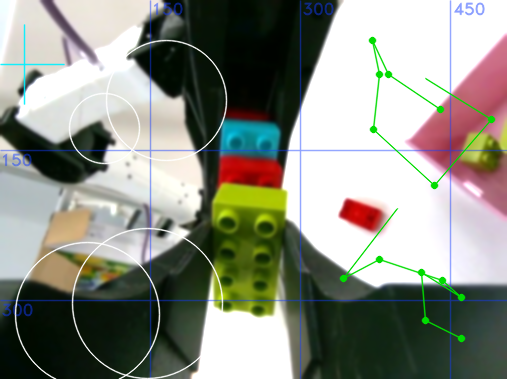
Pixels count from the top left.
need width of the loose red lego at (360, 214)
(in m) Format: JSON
{"value_m": 0.03}
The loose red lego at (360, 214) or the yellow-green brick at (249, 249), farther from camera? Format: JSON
{"value": "loose red lego"}
